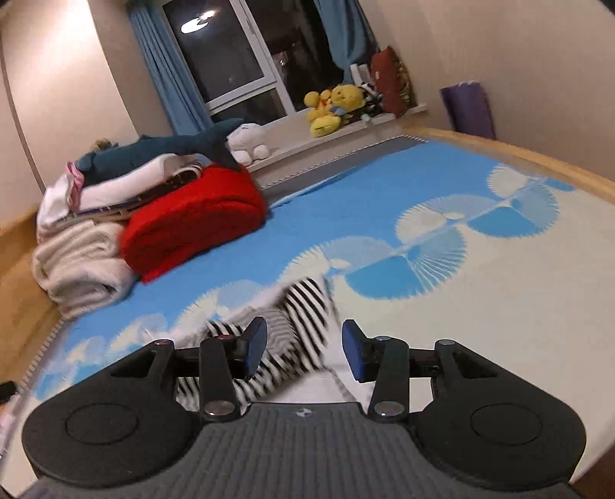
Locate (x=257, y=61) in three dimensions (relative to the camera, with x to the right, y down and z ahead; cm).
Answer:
(-38.4, -153.7, 185.6)

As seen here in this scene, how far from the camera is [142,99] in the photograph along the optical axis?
1376mm

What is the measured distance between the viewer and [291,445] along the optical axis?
0.152 feet

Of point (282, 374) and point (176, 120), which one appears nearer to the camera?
point (282, 374)

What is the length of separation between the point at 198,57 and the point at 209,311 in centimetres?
212.0

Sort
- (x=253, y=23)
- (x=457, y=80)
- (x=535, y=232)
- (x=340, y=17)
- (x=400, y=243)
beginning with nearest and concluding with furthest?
(x=535, y=232) → (x=400, y=243) → (x=457, y=80) → (x=340, y=17) → (x=253, y=23)

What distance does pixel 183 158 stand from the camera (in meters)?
1.076

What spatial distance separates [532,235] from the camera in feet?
1.462

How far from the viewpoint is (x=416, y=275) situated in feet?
1.673

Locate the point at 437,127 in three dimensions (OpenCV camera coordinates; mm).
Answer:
(692, -689, 1297)

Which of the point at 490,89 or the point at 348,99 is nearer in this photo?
the point at 490,89

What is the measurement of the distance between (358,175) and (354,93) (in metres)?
0.618

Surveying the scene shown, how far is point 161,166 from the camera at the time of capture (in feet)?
3.109

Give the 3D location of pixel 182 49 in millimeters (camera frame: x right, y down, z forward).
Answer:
(-988, -1669, 1694)

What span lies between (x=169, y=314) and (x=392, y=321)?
0.618 metres

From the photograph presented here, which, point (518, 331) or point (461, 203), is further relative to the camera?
point (461, 203)

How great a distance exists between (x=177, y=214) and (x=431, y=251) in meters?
0.802

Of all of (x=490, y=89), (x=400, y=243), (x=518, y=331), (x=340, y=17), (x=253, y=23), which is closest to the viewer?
(x=518, y=331)

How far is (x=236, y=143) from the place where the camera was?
4.566 feet

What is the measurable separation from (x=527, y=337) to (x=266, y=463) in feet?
1.369

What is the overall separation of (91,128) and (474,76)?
2.027 m

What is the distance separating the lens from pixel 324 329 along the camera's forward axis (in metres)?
0.466

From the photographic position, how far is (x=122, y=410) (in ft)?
0.157
